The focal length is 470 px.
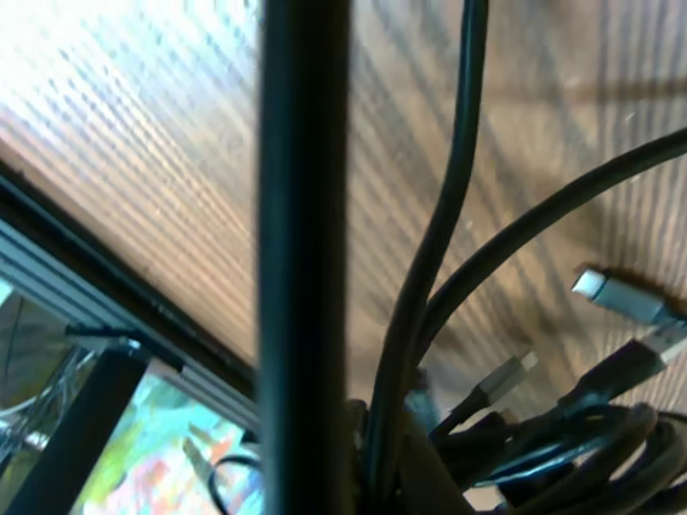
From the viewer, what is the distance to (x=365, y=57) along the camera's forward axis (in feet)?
0.356

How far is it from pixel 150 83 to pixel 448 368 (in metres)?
0.178

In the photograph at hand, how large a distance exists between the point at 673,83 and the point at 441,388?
0.196 m

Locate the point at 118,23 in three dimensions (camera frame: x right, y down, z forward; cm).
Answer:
(-5.7, -5.9, 12.2)

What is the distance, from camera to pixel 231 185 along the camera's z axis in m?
0.161

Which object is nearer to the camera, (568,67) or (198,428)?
(568,67)

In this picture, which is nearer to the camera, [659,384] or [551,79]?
[551,79]

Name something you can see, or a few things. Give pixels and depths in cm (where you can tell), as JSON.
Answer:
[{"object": "cables", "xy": [596, 444]}, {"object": "silver plug", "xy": [620, 299], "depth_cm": 14.7}]

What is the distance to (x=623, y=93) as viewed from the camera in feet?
0.316

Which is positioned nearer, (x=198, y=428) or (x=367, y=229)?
(x=367, y=229)

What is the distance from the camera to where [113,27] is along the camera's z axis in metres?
0.123

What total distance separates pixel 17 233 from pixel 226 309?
0.092 m

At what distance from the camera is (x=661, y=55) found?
8.8cm

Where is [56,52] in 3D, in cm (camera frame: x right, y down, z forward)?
(-8.0, -5.7, 13.6)

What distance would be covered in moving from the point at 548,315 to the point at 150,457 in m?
1.310

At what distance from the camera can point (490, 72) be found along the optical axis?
4.02 inches

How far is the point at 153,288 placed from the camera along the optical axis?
24.4 cm

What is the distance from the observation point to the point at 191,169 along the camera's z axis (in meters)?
0.161
